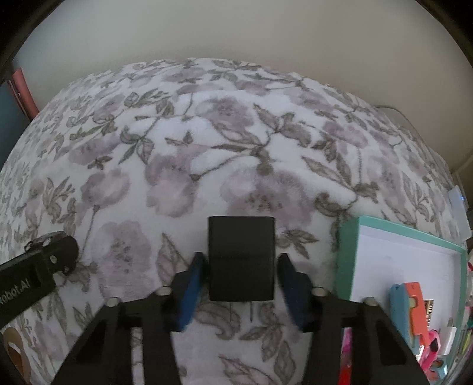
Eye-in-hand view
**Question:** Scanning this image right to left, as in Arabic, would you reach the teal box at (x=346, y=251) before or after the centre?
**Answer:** before

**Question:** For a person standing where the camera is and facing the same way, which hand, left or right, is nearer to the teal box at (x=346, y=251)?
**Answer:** right

